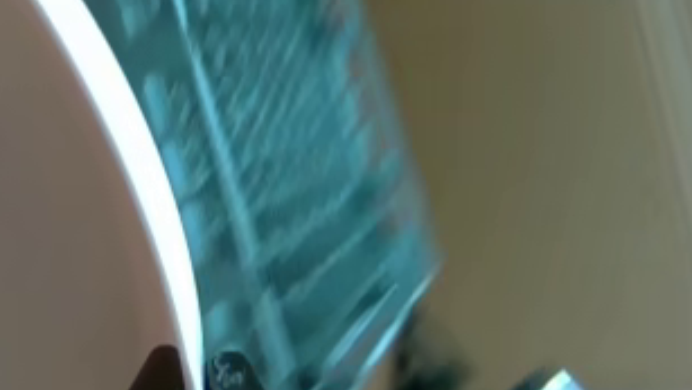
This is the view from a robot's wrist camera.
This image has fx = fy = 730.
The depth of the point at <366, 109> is 0.975 metres.
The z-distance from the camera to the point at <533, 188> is 1.122 metres.
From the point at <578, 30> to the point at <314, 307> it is 0.585 metres.
